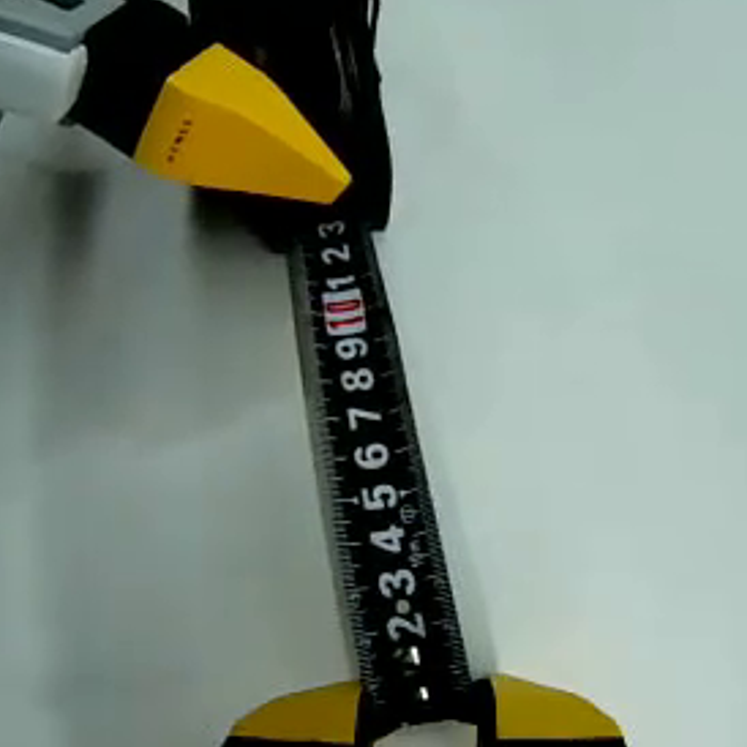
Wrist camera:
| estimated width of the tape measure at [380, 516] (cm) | 2.3 |
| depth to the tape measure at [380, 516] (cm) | 12.0 |
